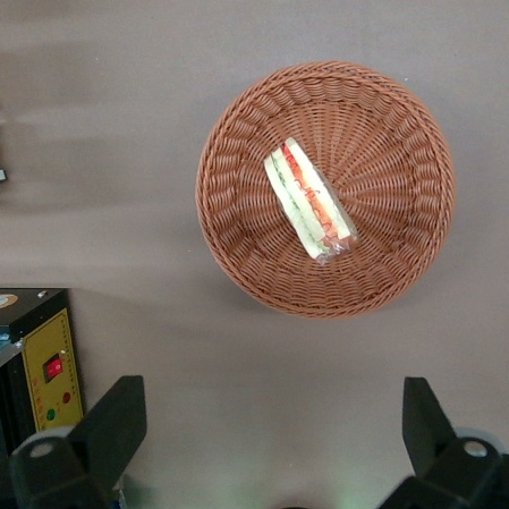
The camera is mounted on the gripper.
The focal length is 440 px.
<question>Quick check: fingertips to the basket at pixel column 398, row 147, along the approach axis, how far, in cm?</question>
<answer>37.9</answer>
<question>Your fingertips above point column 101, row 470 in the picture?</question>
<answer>yes</answer>
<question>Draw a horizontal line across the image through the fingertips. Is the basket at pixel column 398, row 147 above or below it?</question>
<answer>above</answer>
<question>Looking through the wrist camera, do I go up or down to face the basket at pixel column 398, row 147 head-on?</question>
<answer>up</answer>
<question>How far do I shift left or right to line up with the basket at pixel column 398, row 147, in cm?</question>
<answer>right 11.9</answer>
